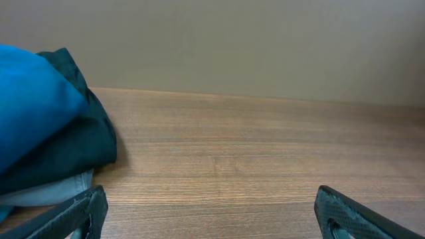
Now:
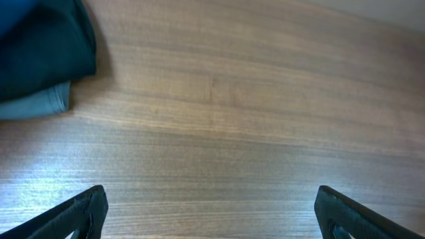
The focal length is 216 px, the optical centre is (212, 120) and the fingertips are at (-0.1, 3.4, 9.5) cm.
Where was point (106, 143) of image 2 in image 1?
[122, 219]
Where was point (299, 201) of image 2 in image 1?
out of view
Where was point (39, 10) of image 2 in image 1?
[79, 119]
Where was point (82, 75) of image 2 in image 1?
[105, 162]
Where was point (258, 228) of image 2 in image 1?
out of view
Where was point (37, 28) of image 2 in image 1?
[77, 129]
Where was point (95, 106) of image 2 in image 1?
[113, 190]
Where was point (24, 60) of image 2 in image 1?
[64, 150]
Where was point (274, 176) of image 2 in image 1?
[293, 235]
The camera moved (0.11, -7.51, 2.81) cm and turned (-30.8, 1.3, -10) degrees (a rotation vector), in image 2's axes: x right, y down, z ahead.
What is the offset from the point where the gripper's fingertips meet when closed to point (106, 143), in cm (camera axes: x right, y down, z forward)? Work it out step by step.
Match in image 1: (122, 219)
Lens distortion: small
Corrected for the turn = (122, 219) rotated by (30.8, -1.3, 10) degrees = (118, 81)
Parallax in y = 81 - 143 = -62 px
Pixels from centre = 81 - 120 = -39 px
Depth = (focal length * move down - pixels from centre * move ahead) / parallax = (216 * (-7.51) - (-39) * 2.81) / (-62) = (-1622.16 - (-109.59)) / (-62) = -1512.57 / (-62) = 24.4 cm
Right of the camera = (x - centre x) * depth / focal length = (106 - 212) * 24.4 / 216 = -12.0 cm
Down from the camera = (y - centre y) * depth / focal length = (143 - 120) * 24.4 / 216 = 2.6 cm
From the fingertips = (right, down, depth) - fingertips = (-12.0, 2.6, 24.4) - (-0.1, 3.4, 9.5) = (-11.9, -0.8, 14.9) cm
Between the fingers? no
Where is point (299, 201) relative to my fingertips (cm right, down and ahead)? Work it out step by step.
Match in image 1: out of view, so can't triangulate
Depth by eye: about 28.1 cm
Right of the camera: about 11.3 cm
Down from the camera: about 10.7 cm
From the fingertips = (right, down, depth) - fingertips = (11.3, 10.7, 28.1) - (-0.1, 3.4, 9.5) = (11.4, 7.3, 18.6) cm
Between the fingers? no
